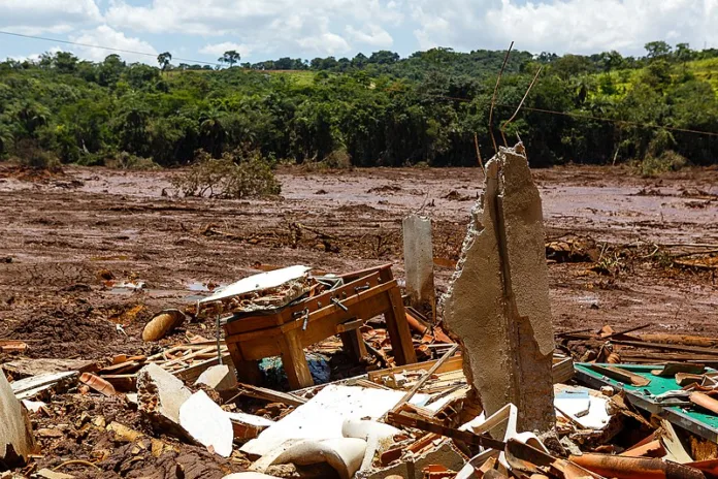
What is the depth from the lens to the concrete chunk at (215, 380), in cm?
730.5
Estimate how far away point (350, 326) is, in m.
7.770
